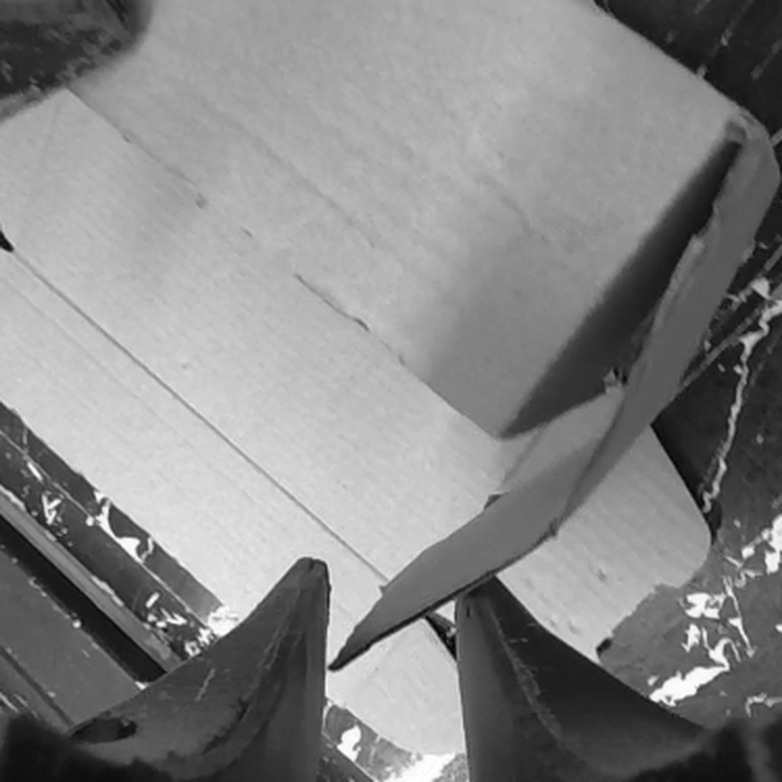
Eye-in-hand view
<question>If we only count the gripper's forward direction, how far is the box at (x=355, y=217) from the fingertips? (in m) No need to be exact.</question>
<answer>Roughly 0.02 m.</answer>
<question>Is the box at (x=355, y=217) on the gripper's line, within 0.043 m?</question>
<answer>No.</answer>
